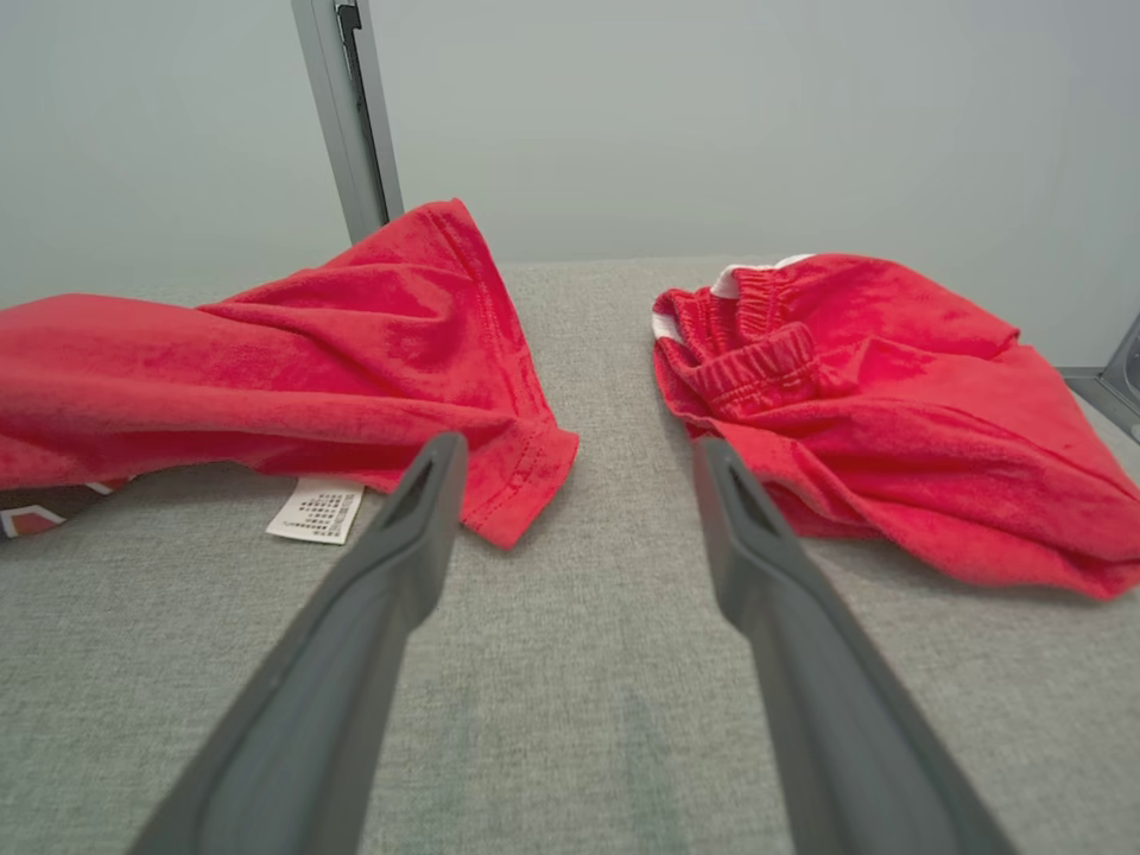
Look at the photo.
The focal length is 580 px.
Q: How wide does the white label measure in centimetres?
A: 2.6
